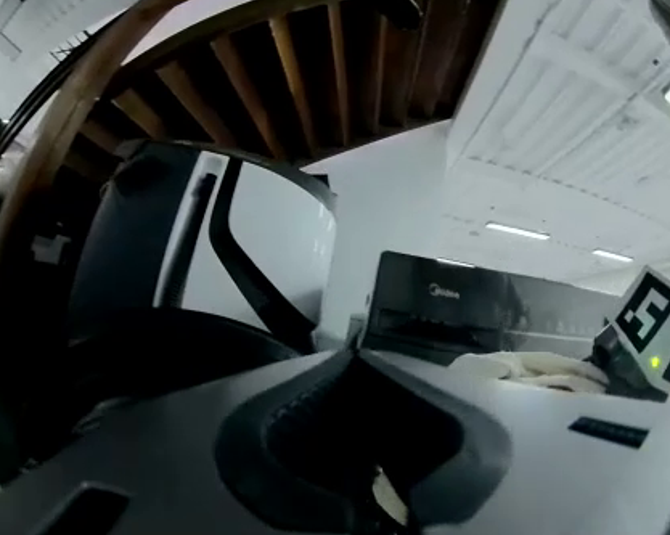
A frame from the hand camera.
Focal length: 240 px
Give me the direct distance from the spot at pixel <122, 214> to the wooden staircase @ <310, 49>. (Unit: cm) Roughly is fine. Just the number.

119

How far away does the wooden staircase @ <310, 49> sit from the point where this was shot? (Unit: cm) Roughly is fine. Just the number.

96

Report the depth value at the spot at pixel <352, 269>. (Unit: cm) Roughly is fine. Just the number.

168

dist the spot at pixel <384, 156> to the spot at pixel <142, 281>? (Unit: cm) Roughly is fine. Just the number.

186

